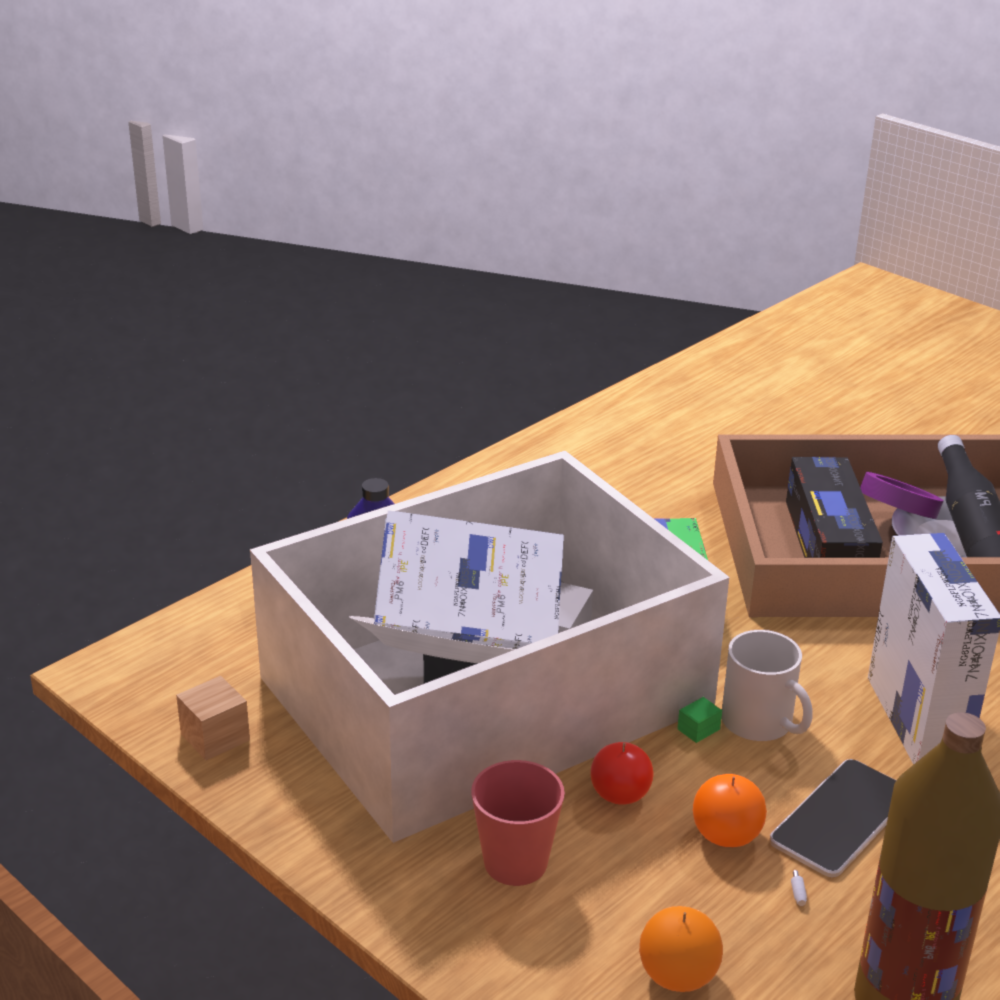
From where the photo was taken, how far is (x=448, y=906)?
1.482m

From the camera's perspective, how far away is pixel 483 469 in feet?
7.047

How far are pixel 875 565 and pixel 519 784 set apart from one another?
555mm

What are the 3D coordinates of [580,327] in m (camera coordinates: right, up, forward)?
(0.204, 0.438, 4.053)

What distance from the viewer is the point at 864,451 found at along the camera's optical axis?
2.092 metres

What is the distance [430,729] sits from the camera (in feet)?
4.936

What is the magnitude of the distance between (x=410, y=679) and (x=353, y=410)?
1.964 meters

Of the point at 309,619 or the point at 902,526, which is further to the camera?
the point at 902,526

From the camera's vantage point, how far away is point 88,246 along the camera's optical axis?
4.436m

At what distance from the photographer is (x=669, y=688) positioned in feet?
5.500

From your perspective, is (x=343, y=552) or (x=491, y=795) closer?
(x=491, y=795)

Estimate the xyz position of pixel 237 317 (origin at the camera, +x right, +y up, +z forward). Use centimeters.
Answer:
(-66.9, 46.5, 407.0)

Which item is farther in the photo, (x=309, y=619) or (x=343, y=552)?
(x=343, y=552)

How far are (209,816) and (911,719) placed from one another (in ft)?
2.373

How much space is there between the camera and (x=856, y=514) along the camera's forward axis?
1935mm

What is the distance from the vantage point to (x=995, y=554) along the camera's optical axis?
73.68 inches

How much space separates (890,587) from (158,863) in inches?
50.83
